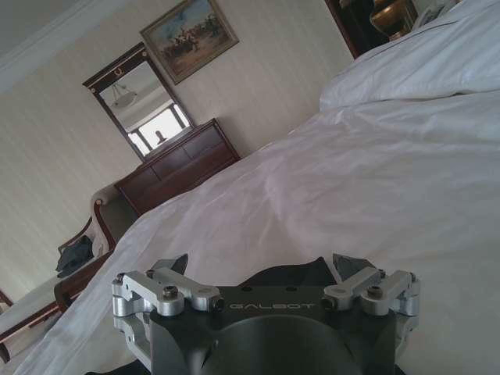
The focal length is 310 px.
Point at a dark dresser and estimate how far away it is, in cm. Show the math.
Position in the image: (204, 151)
Edge pixels: (127, 199), (226, 138)
Span in pixels = sqrt((226 - 127)**2 + (199 - 138)**2) = 116 px
Physical span ~ 112.2 cm
Distance = focal length * physical span / span in pixels = 310 * 112.2 / 116 = 299.8 cm
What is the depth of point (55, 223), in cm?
345.2
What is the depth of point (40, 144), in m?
3.251
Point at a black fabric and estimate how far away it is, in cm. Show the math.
Position in the image: (76, 254)
Edge pixels: (55, 269), (92, 245)
Span in pixels = sqrt((92 - 55)**2 + (269 - 245)**2) = 44 px
Physical span ~ 43.6 cm
Distance = focal length * physical span / span in pixels = 310 * 43.6 / 44 = 307.2 cm
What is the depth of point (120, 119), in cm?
319.7
